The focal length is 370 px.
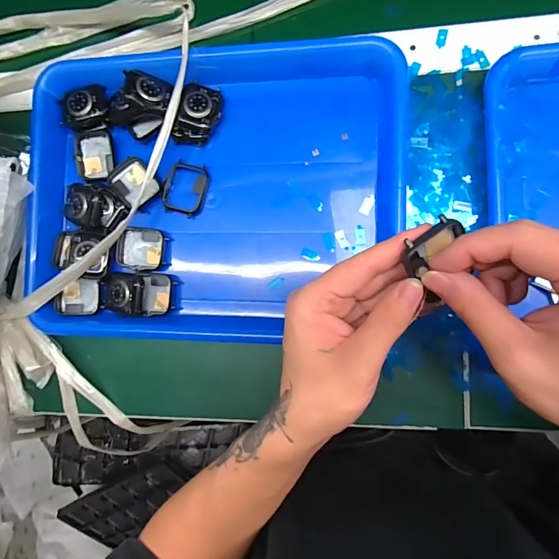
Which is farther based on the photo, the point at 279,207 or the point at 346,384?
the point at 279,207

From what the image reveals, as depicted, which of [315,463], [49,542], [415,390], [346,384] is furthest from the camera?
[49,542]

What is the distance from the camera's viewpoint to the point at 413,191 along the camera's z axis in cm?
31.9

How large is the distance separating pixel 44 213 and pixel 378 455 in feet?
1.317

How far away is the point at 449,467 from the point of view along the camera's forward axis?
1.176 feet

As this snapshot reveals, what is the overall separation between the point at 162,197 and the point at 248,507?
10.30 inches

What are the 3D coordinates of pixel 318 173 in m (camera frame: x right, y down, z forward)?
(0.034, -0.093, 0.328)

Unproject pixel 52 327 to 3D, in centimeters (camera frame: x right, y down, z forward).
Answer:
(-20.8, 4.4, 34.3)

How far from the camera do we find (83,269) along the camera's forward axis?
331mm

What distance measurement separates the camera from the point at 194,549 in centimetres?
27.3

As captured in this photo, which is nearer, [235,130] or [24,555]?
[235,130]

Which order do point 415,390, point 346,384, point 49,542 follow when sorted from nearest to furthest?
point 346,384, point 415,390, point 49,542

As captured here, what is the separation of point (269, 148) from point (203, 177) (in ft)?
0.212

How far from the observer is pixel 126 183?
0.346m

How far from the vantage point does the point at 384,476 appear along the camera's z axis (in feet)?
1.179

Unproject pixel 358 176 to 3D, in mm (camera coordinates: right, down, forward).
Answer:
(69, -89, 324)

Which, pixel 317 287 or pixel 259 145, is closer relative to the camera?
pixel 317 287

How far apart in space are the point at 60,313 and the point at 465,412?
36.8 cm

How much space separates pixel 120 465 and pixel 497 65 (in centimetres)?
91.9

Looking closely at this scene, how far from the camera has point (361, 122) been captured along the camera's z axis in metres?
0.325

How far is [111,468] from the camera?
804 millimetres

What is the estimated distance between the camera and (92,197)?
0.336 m

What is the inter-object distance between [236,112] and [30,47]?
0.234 metres
